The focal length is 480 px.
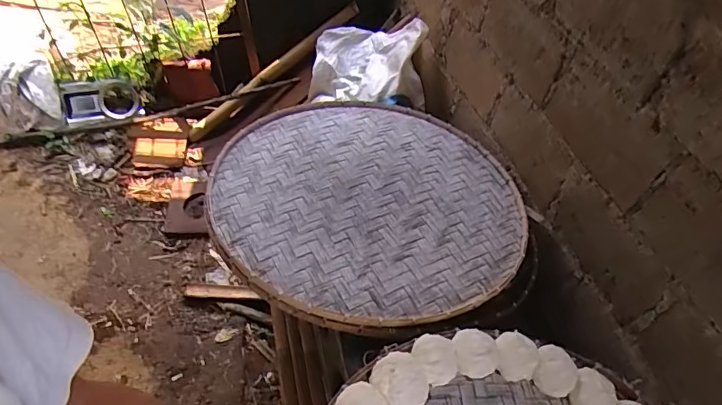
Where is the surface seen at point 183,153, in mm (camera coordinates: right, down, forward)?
(-688, -190, 1811)

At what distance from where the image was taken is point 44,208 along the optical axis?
5.075 ft

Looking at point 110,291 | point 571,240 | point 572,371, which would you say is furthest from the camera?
point 110,291

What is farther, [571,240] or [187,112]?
[187,112]

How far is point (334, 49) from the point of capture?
1.638 meters

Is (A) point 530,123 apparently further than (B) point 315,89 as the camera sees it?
No

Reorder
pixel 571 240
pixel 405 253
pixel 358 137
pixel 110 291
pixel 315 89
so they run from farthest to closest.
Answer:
1. pixel 315 89
2. pixel 110 291
3. pixel 358 137
4. pixel 571 240
5. pixel 405 253

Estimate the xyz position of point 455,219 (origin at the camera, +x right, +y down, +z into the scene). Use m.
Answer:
(0.206, 0.037, 1.065)

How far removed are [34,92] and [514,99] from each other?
5.177ft

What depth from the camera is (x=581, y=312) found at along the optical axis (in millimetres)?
1120

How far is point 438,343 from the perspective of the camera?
32.08 inches

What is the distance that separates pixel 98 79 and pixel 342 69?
966mm

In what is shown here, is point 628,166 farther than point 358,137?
No

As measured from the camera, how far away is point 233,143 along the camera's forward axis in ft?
3.732

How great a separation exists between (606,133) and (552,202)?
0.220 metres

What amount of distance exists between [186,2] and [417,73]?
1.491 metres

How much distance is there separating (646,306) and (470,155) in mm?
511

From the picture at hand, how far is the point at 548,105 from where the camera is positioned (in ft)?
3.569

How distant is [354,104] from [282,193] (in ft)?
1.420

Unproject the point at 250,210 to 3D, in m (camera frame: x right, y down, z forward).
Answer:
(-0.235, 0.018, 0.994)

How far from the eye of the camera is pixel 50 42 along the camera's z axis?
164.6cm

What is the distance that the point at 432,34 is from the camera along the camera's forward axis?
1.514 m

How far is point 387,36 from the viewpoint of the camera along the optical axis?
1.588 metres
